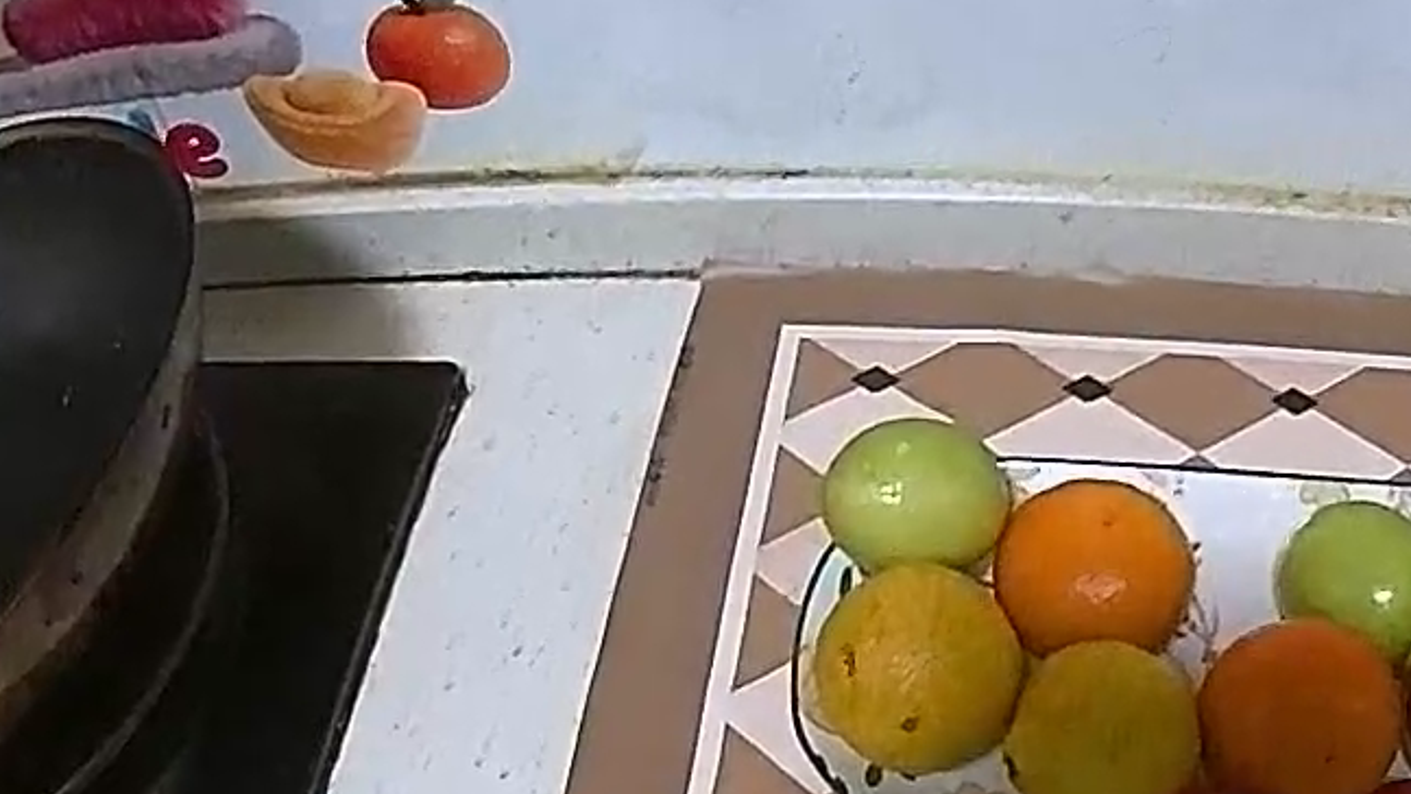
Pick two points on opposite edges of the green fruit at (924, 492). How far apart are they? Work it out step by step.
True size ≈ 5.9 cm
Edges: (822, 495), (1010, 491)
Size in the image = √((1010 − 822)² + (495 − 491)²) = 188 px
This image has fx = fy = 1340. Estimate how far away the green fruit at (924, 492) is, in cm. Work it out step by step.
Distance = focal length × true size ÷ size in the image = 1340 × 5.9 ÷ 188 = 42.1 cm
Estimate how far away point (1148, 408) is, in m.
0.51
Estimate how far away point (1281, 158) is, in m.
0.50
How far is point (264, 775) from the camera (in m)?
0.43
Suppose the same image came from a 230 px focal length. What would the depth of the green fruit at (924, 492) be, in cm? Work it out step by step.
Distance = focal length × true size ÷ size in the image = 230 × 5.9 ÷ 188 = 7.2 cm
